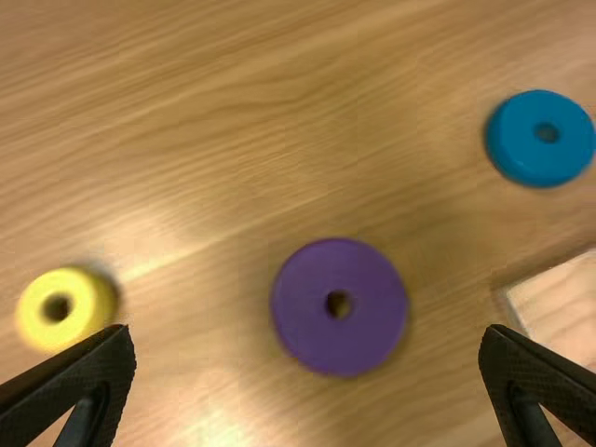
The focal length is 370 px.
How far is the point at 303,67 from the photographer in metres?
0.260

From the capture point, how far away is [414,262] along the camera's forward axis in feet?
0.731

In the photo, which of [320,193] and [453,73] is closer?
[320,193]

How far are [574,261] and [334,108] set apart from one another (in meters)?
0.172

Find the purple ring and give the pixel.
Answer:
[338, 307]

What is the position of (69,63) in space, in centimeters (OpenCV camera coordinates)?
(-16.6, -11.3, 25.9)

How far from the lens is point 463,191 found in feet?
0.773

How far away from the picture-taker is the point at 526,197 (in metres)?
0.235

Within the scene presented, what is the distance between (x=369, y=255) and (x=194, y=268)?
105 millimetres

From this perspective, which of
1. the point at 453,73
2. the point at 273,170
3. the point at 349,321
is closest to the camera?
the point at 349,321

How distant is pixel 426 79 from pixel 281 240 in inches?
6.12

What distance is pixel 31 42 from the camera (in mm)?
263

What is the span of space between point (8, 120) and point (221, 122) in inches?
5.71

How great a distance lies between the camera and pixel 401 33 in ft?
0.883

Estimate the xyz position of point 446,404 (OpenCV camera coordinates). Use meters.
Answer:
(0.081, 0.102, 0.201)

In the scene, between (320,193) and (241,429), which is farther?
(320,193)

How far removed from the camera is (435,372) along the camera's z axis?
0.206 meters

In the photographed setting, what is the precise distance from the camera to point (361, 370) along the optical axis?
0.190 meters
